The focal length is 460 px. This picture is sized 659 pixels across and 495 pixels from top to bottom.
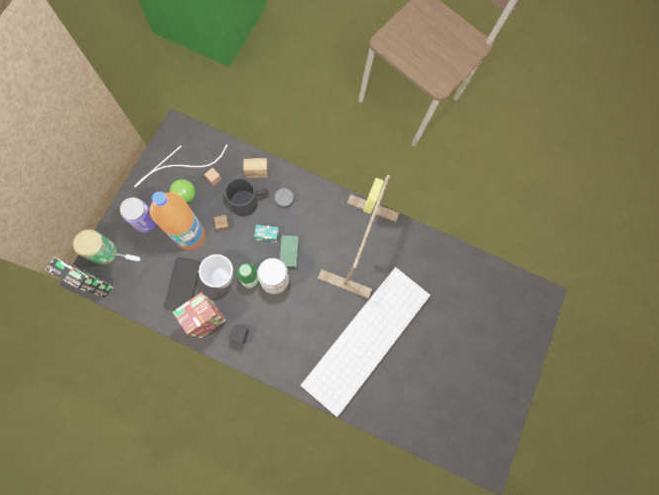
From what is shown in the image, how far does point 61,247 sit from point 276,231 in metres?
0.92

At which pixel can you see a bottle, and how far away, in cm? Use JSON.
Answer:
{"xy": [177, 220], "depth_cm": 110.8}

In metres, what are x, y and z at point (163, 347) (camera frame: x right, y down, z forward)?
(-0.768, 0.462, 2.112)

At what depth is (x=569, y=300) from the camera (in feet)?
7.53

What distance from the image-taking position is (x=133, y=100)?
7.922 feet

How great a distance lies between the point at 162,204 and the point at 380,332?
2.220 feet

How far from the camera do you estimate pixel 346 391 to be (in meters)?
1.25

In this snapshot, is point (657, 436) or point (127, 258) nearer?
point (127, 258)

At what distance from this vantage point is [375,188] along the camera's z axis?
1.16 meters

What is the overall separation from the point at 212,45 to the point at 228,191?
1.41 m

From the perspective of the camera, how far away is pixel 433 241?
1.39 metres

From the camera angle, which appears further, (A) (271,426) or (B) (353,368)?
(A) (271,426)

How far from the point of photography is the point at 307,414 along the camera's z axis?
2.08m

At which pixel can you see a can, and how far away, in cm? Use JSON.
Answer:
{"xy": [94, 247], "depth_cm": 120.9}

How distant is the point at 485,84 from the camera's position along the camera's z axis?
258.2cm

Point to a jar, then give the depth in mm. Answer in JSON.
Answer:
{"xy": [273, 275], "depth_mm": 1203}

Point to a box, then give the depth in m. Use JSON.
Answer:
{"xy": [198, 316], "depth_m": 1.129}

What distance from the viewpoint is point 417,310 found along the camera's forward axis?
4.330 feet

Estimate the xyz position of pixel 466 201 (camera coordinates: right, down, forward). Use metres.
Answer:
(0.724, -0.242, 2.395)

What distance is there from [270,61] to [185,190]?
1.49m
